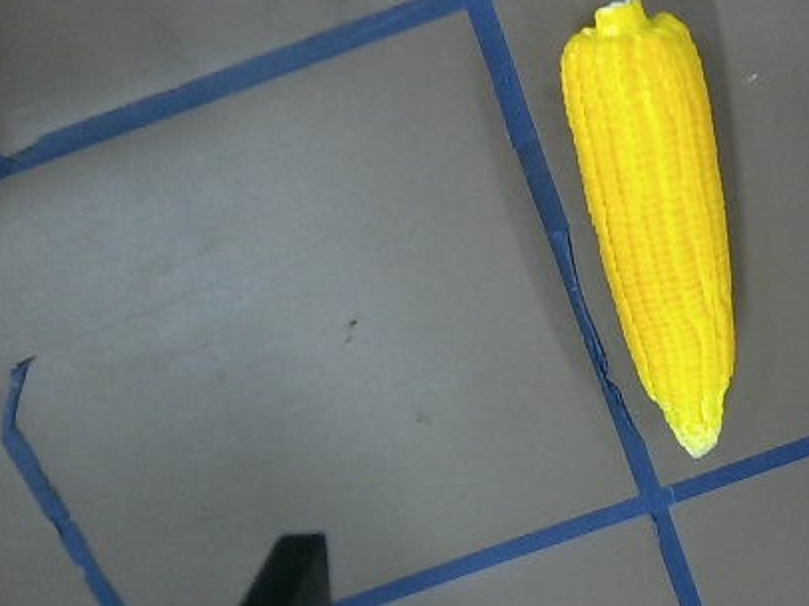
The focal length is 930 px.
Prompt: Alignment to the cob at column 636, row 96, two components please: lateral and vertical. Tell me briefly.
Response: Approximately 2.1 cm to the right and 8.3 cm up.

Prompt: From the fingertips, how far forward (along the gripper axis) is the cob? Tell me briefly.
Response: The cob: 16.8 cm.

